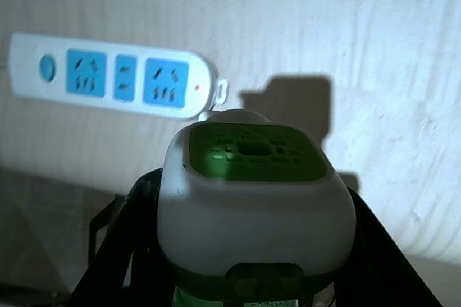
**If columns are counted from the image's right edge, is the power strip @ 159,81's column number minus the round blue button @ 46,66's positive or negative?**
Negative.

**Exchanging the round blue button @ 46,66 with the power strip @ 159,81, does the round blue button @ 46,66 travel toward the image's right or left side?**
Right.

